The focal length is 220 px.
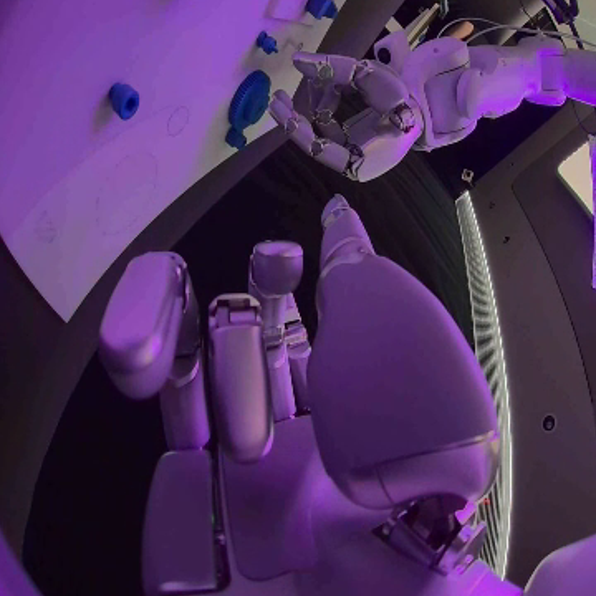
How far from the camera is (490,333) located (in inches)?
64.43

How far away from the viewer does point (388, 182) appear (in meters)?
1.377

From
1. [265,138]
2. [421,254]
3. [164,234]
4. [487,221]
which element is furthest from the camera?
[487,221]

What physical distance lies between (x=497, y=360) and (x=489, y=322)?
33.7 cm

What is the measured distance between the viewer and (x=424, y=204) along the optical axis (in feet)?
5.621

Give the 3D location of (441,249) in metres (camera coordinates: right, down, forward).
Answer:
(1.255, -0.339, 1.680)

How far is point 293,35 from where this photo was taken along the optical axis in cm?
18.6

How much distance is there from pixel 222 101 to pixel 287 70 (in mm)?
122

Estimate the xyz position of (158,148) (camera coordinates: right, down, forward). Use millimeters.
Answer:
(-118, -94, 149)

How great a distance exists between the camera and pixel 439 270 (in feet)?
5.012

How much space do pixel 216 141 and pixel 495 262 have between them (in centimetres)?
276.8

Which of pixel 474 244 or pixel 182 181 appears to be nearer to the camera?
pixel 182 181

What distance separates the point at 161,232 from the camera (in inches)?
9.85

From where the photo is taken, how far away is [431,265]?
4.773 feet

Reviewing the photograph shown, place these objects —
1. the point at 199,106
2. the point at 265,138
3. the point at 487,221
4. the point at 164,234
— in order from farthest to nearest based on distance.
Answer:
the point at 487,221 → the point at 265,138 → the point at 164,234 → the point at 199,106

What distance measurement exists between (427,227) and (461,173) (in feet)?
5.259

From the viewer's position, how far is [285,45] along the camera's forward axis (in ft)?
0.633

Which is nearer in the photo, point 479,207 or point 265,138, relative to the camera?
point 265,138

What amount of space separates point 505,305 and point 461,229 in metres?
1.076

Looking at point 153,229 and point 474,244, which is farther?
point 474,244

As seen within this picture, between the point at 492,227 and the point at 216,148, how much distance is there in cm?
301.3

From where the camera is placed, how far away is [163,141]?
14.9cm

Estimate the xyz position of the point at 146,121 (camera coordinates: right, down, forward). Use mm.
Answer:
(-109, -94, 119)
